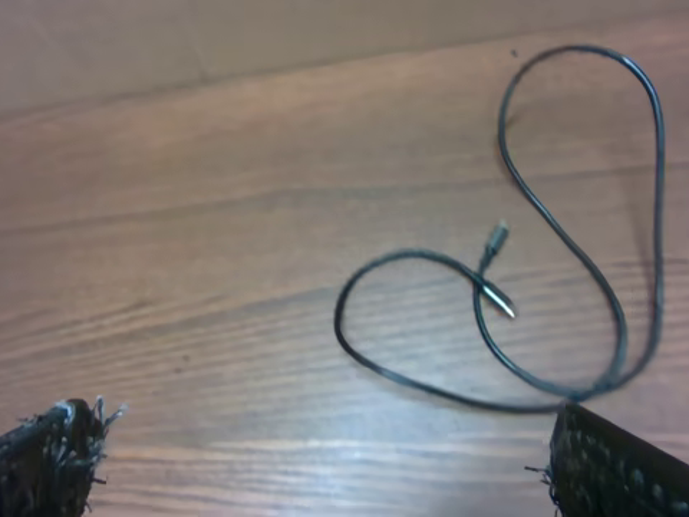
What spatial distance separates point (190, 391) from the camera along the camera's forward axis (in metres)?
0.369

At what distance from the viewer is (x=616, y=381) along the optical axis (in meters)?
0.326

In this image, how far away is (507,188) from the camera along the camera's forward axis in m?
0.400

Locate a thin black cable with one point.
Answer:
(580,254)

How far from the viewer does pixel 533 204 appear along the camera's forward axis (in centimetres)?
38.9

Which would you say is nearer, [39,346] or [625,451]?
[625,451]

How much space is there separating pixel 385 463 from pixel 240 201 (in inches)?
10.18

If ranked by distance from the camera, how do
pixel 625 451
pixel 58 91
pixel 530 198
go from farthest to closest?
pixel 58 91 > pixel 530 198 > pixel 625 451

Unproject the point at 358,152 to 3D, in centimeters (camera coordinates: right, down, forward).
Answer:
(1.3, -9.9, 43.9)

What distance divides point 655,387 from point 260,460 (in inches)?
11.04

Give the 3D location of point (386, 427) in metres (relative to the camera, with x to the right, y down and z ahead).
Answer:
(0.030, 0.121, 0.336)

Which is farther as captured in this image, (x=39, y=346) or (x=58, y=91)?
(x=58, y=91)

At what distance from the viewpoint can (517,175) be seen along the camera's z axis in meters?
0.395

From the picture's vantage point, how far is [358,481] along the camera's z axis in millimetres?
325

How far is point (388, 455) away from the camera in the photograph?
0.328m

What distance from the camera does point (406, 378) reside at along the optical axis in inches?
13.69

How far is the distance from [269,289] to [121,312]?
0.449 ft

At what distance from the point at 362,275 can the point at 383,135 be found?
0.143 meters
